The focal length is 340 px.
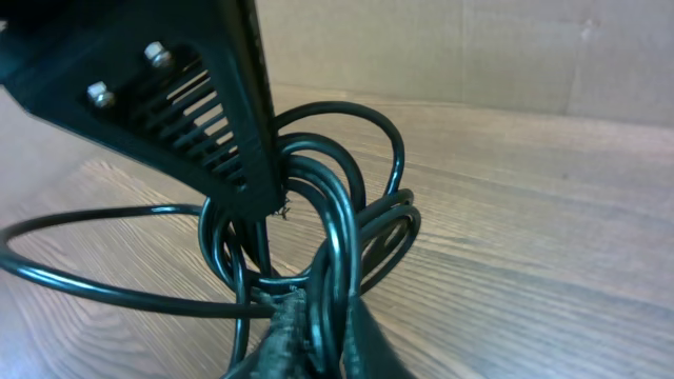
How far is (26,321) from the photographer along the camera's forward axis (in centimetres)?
45.5

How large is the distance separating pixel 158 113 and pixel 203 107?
0.046ft

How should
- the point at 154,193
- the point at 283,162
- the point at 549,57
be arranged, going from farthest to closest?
the point at 154,193 > the point at 549,57 > the point at 283,162

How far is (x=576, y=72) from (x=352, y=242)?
0.480 metres

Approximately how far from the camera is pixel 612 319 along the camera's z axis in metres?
0.277

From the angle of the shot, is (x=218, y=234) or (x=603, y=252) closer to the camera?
(x=218, y=234)

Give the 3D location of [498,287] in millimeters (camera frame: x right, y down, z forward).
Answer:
(155, 94, 320)

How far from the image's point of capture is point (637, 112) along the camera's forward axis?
42.1 centimetres

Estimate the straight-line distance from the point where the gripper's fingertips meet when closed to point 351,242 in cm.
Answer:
2.1

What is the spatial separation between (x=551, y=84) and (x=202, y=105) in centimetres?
50.2

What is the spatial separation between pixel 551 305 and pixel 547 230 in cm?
8.6

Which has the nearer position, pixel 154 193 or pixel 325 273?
pixel 325 273

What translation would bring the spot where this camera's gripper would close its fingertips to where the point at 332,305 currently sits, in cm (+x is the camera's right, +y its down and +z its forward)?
(0.0, -0.3, -0.3)

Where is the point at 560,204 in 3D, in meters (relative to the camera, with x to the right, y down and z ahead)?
(0.247, 0.018, 0.369)

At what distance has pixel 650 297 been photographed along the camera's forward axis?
28.1 centimetres

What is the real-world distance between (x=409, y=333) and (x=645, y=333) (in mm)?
181

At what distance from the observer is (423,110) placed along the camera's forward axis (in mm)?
575

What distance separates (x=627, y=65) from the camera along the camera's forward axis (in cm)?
39.9

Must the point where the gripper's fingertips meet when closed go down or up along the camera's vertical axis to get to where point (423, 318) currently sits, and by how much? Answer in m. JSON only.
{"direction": "down", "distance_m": 0.087}

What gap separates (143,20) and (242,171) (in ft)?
0.166

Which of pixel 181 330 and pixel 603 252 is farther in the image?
pixel 181 330

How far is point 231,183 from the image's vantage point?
4.65 inches

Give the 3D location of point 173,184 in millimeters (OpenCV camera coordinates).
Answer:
(-289, -6, 611)

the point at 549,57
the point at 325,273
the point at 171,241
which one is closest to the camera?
the point at 325,273

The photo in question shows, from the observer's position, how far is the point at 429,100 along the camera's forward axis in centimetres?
59.3

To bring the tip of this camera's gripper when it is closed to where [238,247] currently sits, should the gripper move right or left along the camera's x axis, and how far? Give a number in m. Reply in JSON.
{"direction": "left", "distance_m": 0.038}

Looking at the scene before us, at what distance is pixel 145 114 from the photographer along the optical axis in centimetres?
10.3
